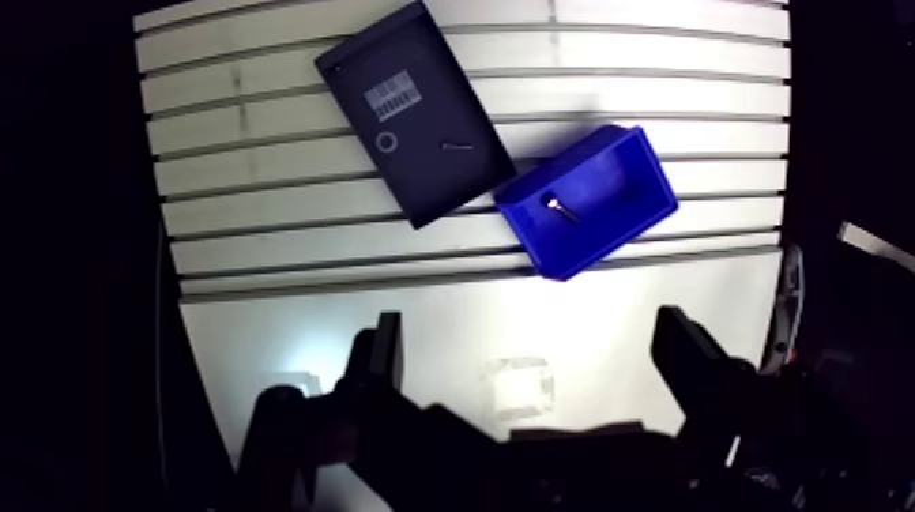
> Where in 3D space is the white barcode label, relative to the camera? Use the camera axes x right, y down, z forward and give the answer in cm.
(-4.7, -17.1, 52.6)
